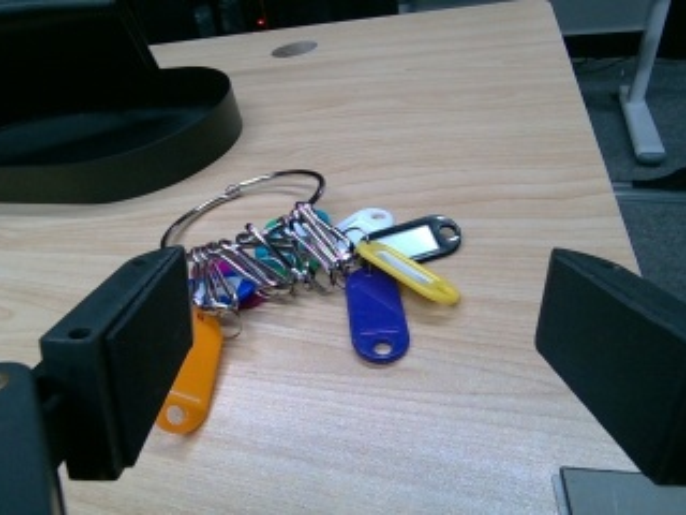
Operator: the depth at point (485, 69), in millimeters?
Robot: 362
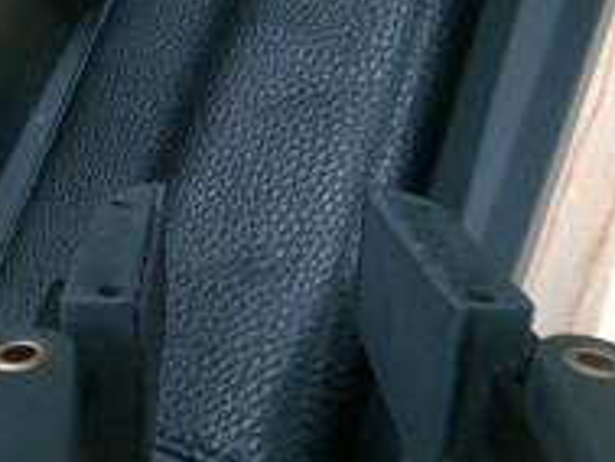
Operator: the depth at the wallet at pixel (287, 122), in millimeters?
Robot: 151
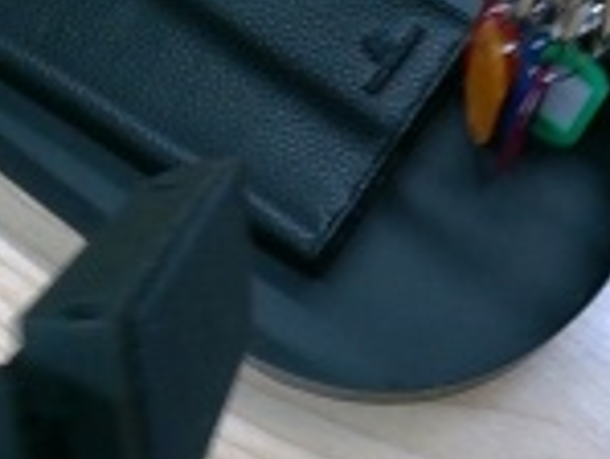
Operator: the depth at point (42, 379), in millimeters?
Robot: 73
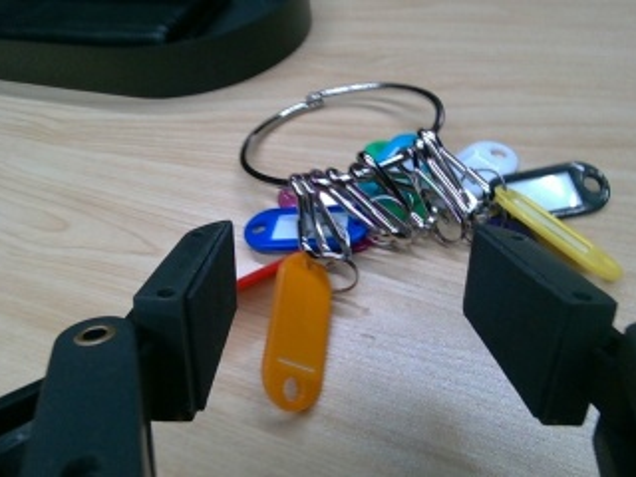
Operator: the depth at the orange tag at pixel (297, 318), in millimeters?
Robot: 128
